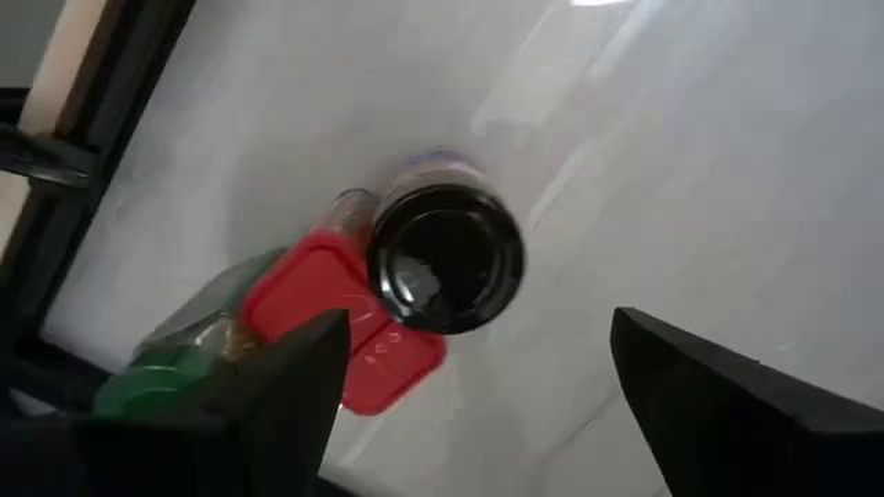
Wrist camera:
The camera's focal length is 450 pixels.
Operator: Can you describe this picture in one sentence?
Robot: A gripper's two dark fingers hang over a pale, shiny surface where a black-topped container stands beside some red-lidded and green-topped containers.
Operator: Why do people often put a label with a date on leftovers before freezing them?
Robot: To know how old they are.
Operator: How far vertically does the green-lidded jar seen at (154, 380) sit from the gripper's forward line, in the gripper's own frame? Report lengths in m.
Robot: down 0.024
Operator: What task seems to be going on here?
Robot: The gripper seems to be picking up or arranging containers.
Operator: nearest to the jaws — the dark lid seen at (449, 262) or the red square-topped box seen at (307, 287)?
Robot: dark lid
